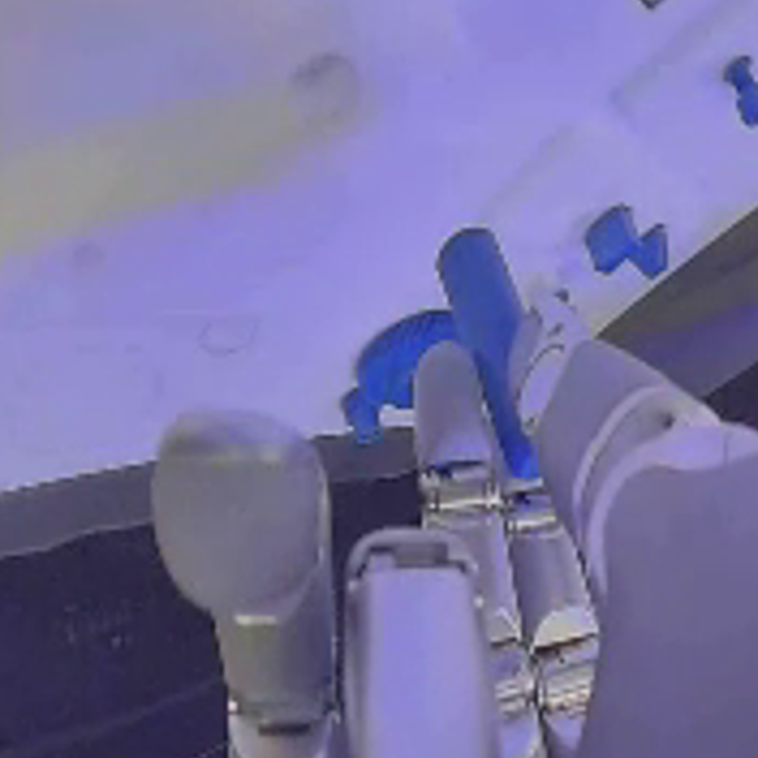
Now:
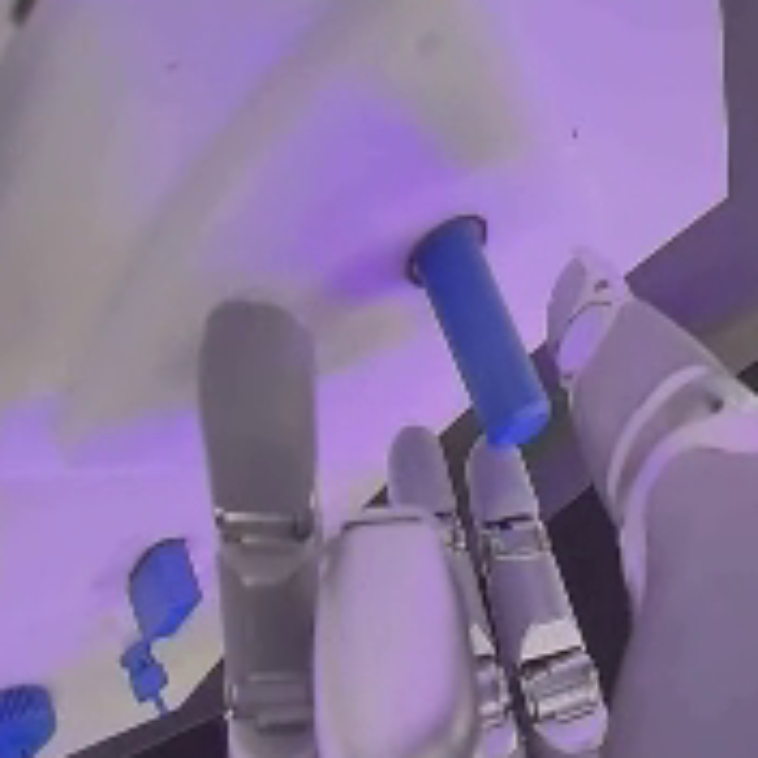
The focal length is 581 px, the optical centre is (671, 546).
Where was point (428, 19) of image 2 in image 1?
out of view
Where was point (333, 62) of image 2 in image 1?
out of view
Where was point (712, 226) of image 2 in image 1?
out of view
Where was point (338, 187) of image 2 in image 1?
out of view
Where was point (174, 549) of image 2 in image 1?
[617, 213]
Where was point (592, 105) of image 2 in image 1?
out of view
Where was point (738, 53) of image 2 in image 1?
out of view
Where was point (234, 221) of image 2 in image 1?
out of view
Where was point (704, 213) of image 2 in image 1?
out of view
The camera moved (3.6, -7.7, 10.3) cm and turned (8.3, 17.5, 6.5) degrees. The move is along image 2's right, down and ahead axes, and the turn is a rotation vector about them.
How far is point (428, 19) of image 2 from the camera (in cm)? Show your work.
Match in image 1: out of view, so can't triangulate
Depth by eye ≈ 7.5 cm
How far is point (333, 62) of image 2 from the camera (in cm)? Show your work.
Match in image 1: out of view, so can't triangulate
Depth by eye ≈ 6.8 cm
